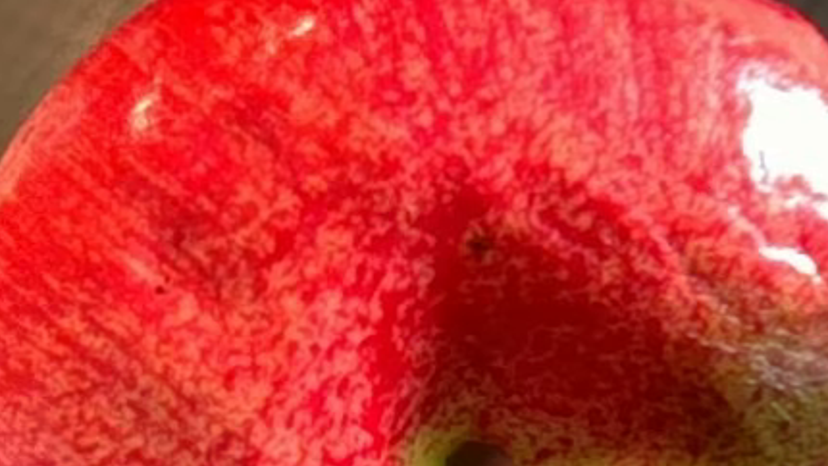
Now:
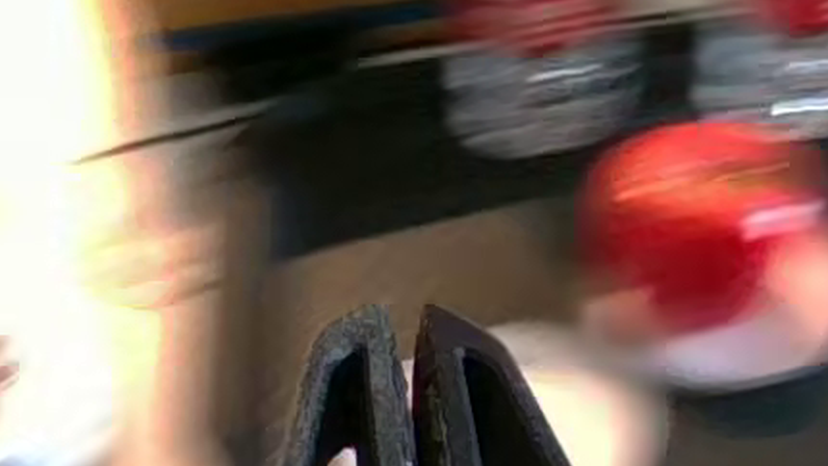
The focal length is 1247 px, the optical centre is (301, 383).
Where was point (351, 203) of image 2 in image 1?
out of view
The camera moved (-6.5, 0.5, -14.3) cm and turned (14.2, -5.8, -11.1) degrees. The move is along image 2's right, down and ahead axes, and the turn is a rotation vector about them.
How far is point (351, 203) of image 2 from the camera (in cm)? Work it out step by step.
Same point in image 1: out of view, so can't triangulate
Depth ≈ 61.1 cm
